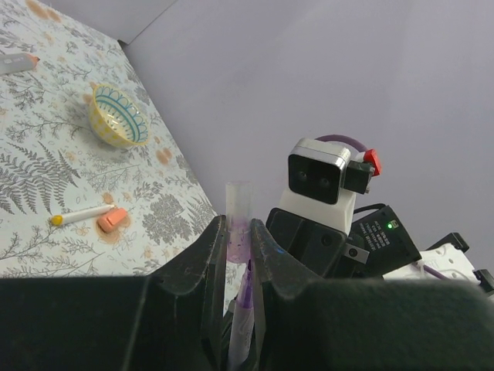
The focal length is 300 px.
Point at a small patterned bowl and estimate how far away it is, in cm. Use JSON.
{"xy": [117, 121], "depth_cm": 56.6}
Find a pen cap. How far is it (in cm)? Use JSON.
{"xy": [239, 191], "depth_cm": 13.9}
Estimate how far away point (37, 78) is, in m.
0.465
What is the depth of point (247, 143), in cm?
79.0
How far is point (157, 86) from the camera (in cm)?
84.2
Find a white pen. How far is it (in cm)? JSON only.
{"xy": [74, 216], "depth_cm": 38.4}
